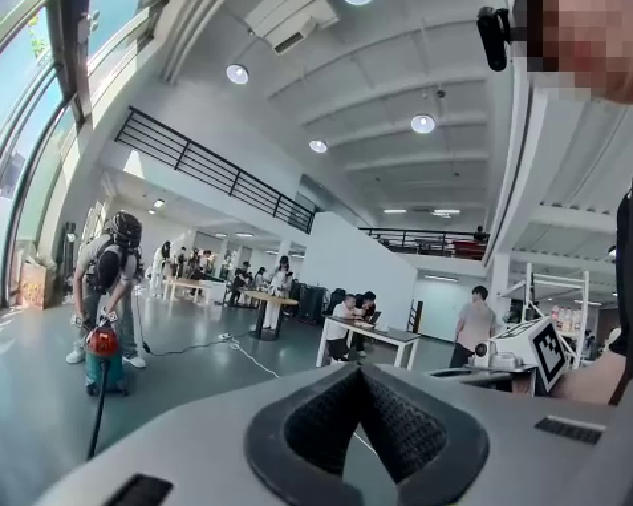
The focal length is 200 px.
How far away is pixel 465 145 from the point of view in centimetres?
477.9

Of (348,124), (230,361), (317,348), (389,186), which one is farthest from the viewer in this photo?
(389,186)

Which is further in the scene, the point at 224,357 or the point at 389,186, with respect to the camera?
the point at 389,186

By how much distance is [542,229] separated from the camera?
181.6cm

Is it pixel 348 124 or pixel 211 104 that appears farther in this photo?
pixel 348 124

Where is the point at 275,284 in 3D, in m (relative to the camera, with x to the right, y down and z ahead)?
(-0.874, 0.661, 4.231)

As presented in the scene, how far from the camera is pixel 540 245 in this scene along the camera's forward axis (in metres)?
2.207

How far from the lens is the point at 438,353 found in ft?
13.218

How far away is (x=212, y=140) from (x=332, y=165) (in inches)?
181.66

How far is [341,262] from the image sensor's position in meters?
6.023

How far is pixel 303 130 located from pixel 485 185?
7.026 m

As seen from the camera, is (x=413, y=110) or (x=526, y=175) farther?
(x=413, y=110)

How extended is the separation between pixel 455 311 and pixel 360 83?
283.94 inches

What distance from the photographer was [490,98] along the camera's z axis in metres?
3.043

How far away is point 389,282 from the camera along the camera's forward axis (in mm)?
4941

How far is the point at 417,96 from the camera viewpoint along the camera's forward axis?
4.093 metres

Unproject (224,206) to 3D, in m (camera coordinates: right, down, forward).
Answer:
(-2.405, -1.212, 5.166)

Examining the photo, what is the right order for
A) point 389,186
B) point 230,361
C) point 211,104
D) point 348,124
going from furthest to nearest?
point 389,186 > point 348,124 > point 211,104 > point 230,361

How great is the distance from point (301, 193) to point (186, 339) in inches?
268.54

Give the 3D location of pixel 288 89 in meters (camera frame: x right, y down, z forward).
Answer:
(-1.004, -4.793, 5.153)

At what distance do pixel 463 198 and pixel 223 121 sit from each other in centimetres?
902.8

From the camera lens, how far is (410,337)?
2.202 meters

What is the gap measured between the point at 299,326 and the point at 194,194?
162.53 inches
